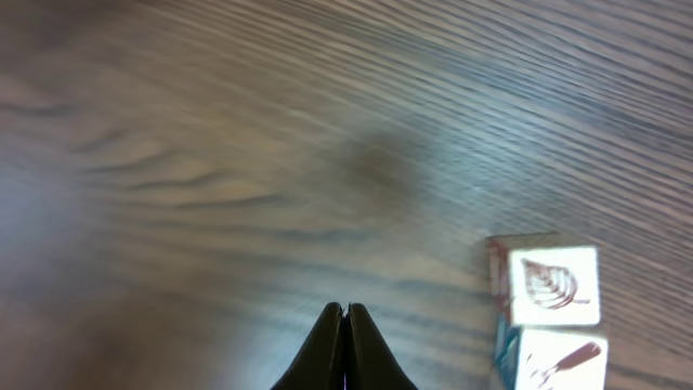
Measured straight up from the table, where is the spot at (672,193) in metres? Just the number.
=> 0.000
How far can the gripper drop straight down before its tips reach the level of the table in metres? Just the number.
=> 0.075
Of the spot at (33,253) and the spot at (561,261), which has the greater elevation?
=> spot at (561,261)
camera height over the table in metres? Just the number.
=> 0.167
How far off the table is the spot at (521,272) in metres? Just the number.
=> 0.031
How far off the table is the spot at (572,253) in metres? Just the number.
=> 0.031
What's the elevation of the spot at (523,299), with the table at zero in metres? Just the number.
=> 0.030
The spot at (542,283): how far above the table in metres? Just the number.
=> 0.031
